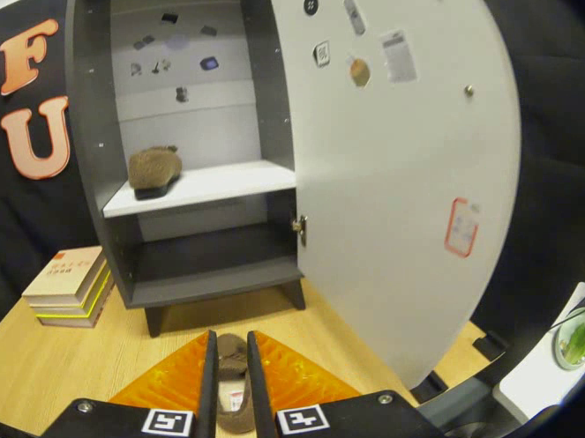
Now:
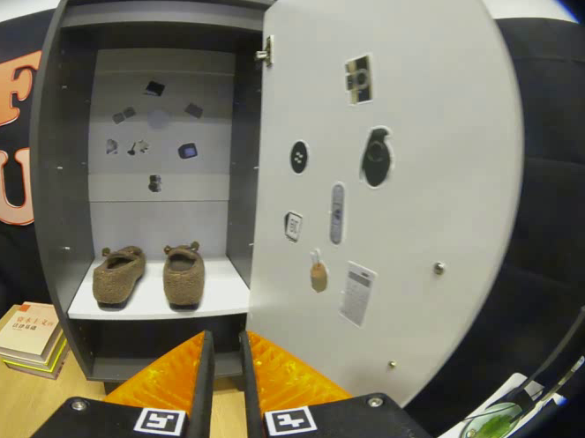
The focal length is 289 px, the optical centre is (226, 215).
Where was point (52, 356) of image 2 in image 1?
[89, 298]
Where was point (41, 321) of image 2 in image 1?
[77, 263]
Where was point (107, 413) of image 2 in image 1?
on the gripper
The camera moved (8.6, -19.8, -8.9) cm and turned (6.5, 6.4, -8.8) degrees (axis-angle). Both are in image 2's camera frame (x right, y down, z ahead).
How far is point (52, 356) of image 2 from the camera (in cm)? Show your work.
Same point in image 1: (89, 298)
Lens distortion: too large to triangulate
Depth ~ 52.9 cm
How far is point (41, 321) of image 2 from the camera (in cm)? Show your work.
Same point in image 1: (77, 263)
Lens distortion: too large to triangulate
Depth ~ 60.5 cm
